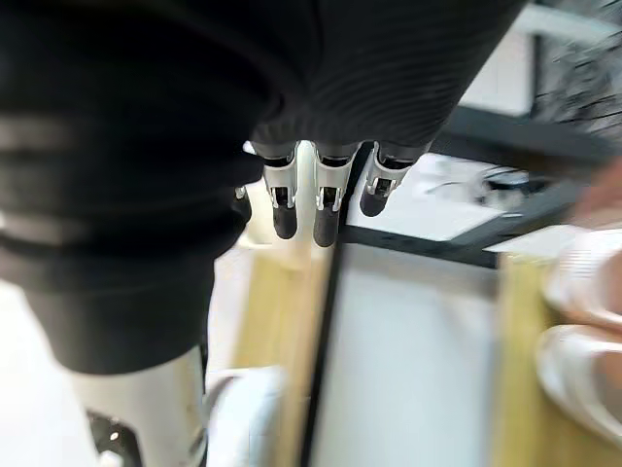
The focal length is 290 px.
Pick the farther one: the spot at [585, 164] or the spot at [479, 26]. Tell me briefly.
The spot at [585, 164] is the farther one.

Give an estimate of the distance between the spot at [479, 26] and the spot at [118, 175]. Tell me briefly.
They're about 6 cm apart.

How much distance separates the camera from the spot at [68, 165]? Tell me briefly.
Depth: 4 cm.

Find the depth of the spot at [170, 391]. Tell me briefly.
The depth is 6 cm.

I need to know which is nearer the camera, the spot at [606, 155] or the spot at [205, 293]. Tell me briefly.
The spot at [205, 293], I think.

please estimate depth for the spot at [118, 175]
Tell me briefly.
Close to 4 cm.

